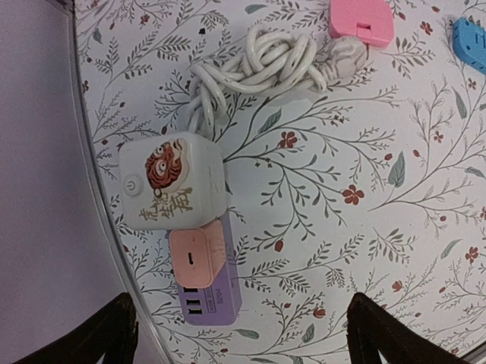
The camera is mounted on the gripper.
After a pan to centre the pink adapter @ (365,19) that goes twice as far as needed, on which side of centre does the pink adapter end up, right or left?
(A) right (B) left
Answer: (B)
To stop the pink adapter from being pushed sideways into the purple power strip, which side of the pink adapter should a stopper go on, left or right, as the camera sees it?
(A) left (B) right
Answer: (A)
